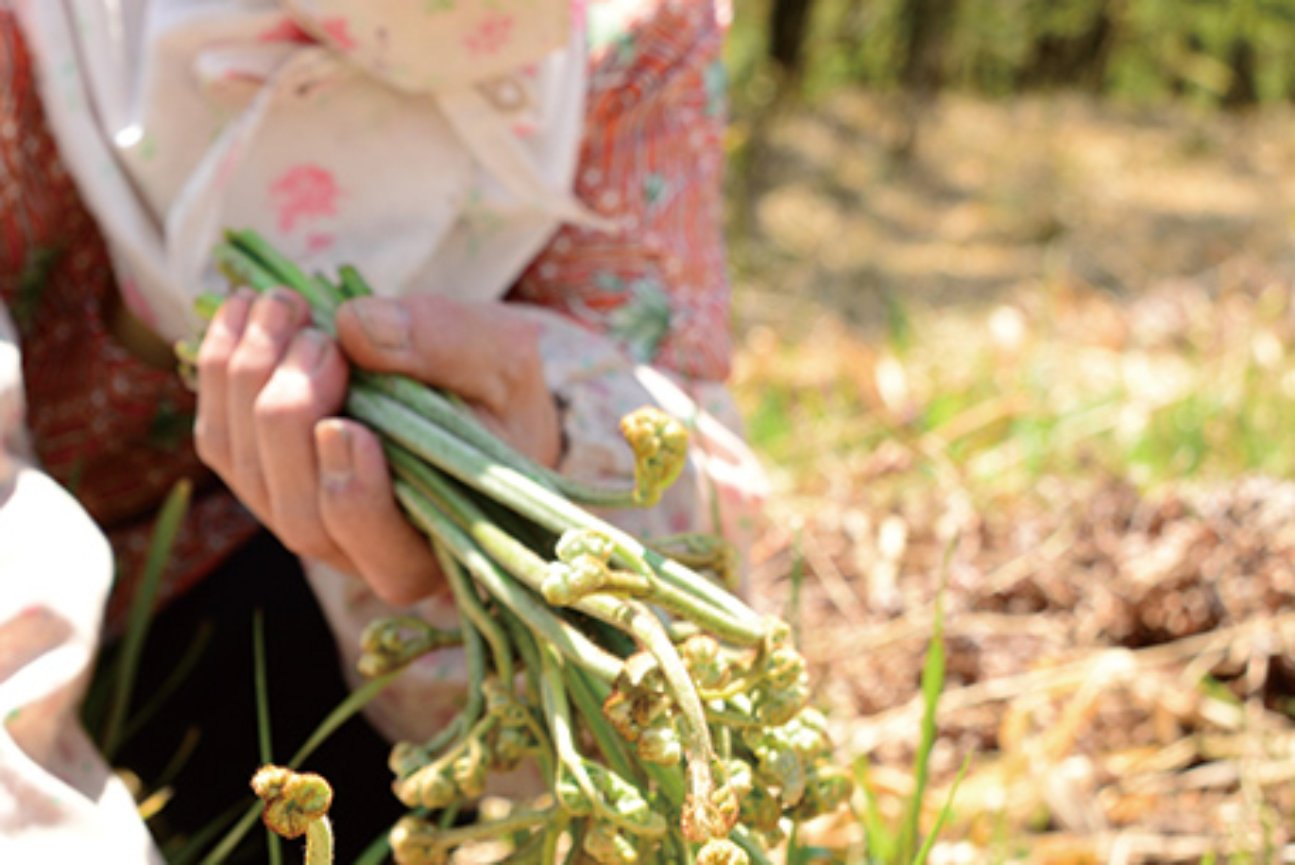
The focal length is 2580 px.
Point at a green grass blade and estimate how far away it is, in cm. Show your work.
Location: (143, 616)
Opposite edges: (106, 758), (182, 477)
Span in pixels = √((182 − 106)² + (758 − 477)²) = 291 px
True span ≈ 9.2 cm
Depth = focal length × true span ÷ span in pixels = 2580 × 9.2 ÷ 291 = 81.6 cm
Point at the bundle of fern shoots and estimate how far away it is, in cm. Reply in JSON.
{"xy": [613, 752], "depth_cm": 65.2}
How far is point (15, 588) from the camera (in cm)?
70.3
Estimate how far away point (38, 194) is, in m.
0.831
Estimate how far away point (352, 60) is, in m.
0.791
